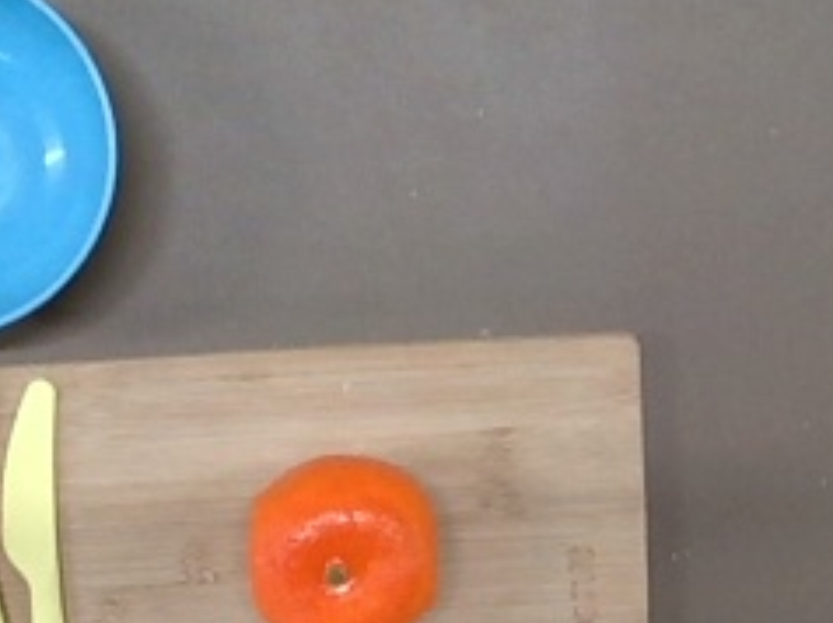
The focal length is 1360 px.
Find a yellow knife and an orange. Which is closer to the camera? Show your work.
Yellow knife: at (26, 481), depth ≈ 53.7 cm
Orange: at (348, 523), depth ≈ 48.5 cm
Depths: 48.5 < 53.7
Answer: orange
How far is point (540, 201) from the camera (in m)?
0.541
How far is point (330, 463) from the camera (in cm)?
51.5
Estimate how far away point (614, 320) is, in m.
0.546
